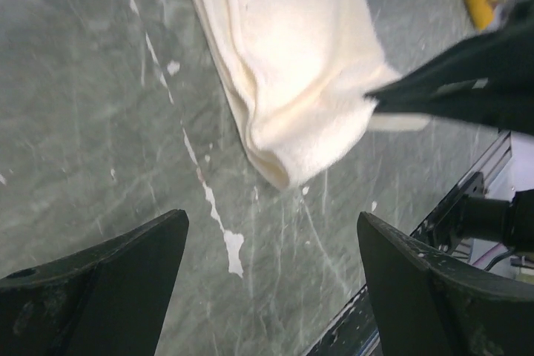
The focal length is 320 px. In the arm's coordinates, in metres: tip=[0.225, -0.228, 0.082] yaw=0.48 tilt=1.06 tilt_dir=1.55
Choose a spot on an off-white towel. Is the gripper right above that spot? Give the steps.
Off-white towel: at (297, 50)
Spot straight below the gripper: (194, 204)
Error right in the image ≈ 0.067 m
Error up in the image ≈ 0.112 m
Image right, in the arm's axes = (cos(yaw), sin(yaw)) = (cos(0.48), sin(0.48)) = (0.887, 0.462)
Image up, in the arm's axes = (-sin(yaw), cos(yaw)) = (-0.462, 0.887)
Move = error right * image right + error up * image up = 0.067 * (0.887, 0.462) + 0.112 * (-0.462, 0.887) = (0.008, 0.130) m
Target = tip + move = (0.225, -0.228) + (0.008, 0.130) = (0.233, -0.098) m
Length of the move = sqrt(0.008^2 + 0.130^2) = 0.130 m
Lined up (within 0.02 m)? 0.130 >= 0.02, so no
